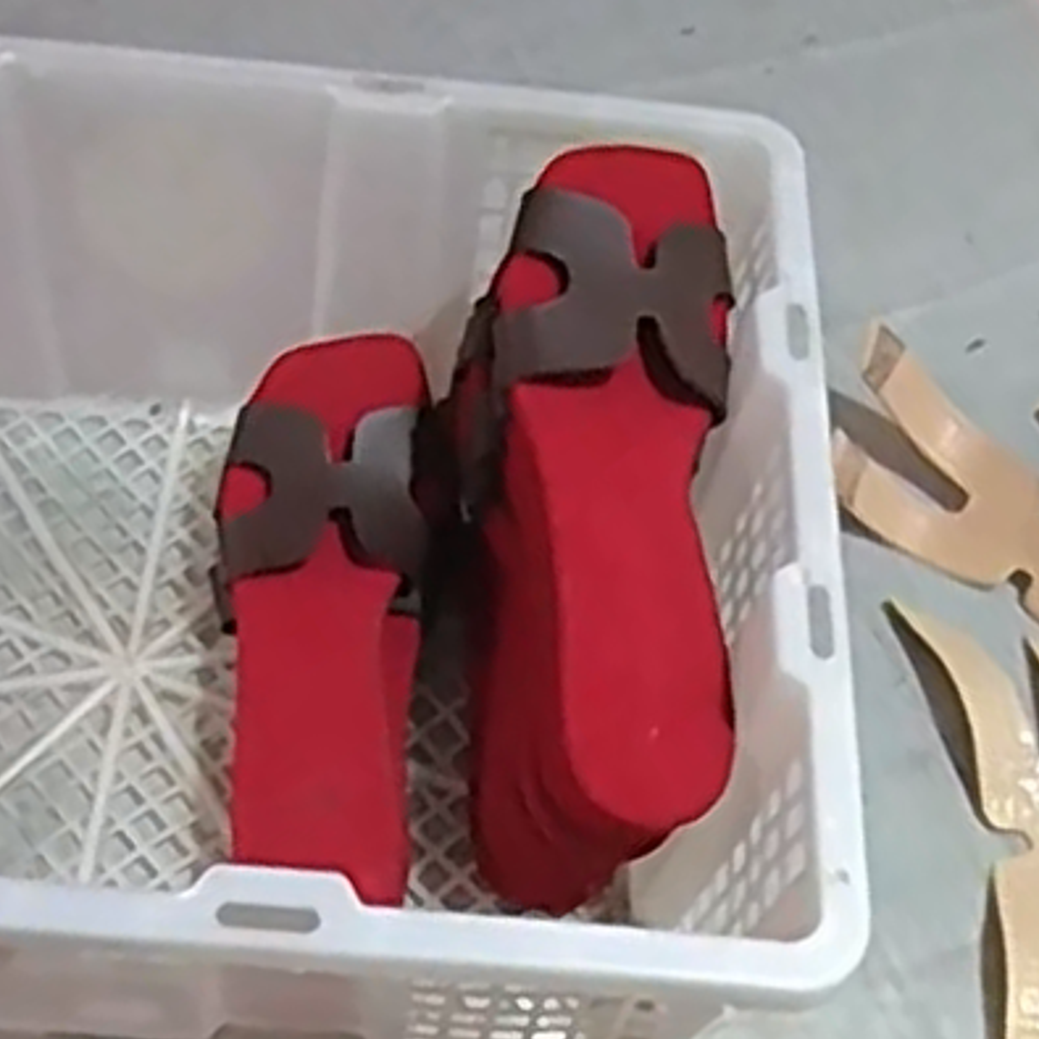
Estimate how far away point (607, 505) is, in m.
0.522
